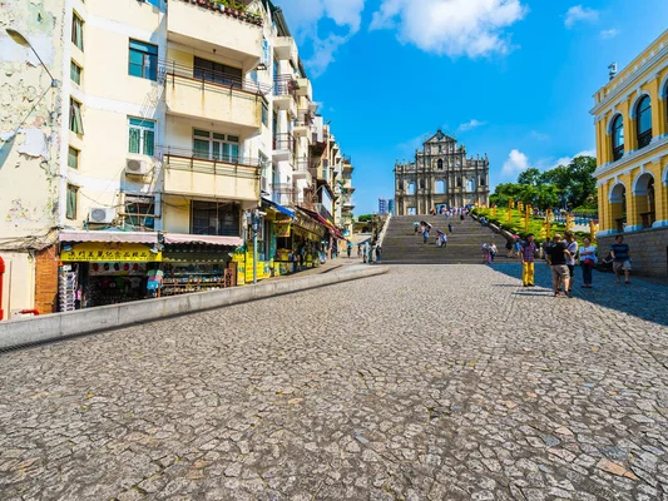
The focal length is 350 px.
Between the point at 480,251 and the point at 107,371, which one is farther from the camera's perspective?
the point at 480,251

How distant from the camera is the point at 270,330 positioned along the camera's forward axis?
707 centimetres

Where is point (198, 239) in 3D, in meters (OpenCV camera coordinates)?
(-5.54, -0.43, 14.27)

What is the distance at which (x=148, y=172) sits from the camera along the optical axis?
14.4 meters

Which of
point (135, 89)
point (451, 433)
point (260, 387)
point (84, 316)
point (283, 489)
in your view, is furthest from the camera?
point (135, 89)

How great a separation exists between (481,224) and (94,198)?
119 feet

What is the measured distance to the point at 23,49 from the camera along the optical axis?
11.9m

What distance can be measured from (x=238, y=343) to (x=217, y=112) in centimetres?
1247

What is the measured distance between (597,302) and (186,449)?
10559 millimetres

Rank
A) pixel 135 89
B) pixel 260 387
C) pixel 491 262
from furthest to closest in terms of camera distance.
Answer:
pixel 491 262 > pixel 135 89 > pixel 260 387

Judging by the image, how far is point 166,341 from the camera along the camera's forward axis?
635cm

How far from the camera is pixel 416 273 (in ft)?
62.0

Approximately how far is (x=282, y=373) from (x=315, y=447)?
1744 mm

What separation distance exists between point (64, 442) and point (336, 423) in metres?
2.36

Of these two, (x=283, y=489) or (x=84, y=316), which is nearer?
(x=283, y=489)

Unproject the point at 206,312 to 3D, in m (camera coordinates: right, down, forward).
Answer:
(-3.45, 1.68, 9.41)

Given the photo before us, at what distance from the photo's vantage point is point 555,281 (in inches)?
414

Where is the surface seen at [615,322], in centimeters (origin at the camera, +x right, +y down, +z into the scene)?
(561, 143, 688)

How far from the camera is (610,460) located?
258 cm

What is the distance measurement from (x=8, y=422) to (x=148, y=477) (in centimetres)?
201

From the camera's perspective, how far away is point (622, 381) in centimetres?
397

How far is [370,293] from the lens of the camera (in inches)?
474
